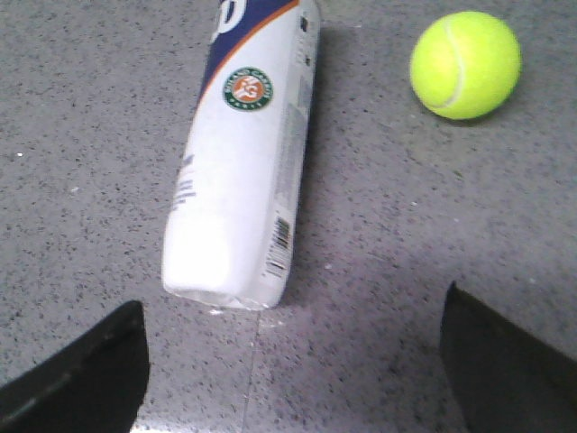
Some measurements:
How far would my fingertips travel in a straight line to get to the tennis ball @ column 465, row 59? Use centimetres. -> 21.4 cm
